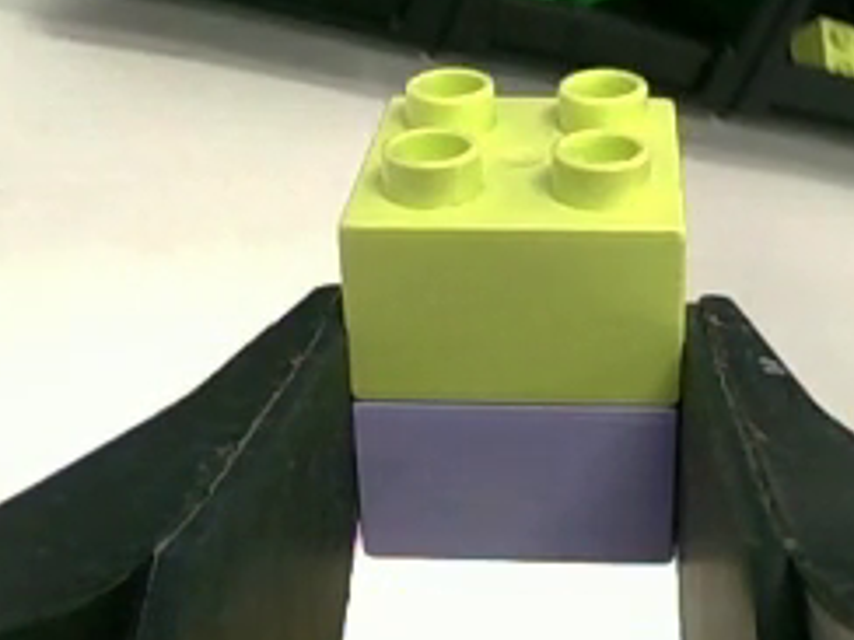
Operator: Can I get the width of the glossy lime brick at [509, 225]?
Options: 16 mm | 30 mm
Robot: 30 mm
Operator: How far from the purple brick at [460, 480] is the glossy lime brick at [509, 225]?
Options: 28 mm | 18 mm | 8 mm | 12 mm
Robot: 28 mm
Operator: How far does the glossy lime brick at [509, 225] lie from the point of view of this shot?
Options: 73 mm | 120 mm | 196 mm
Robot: 120 mm
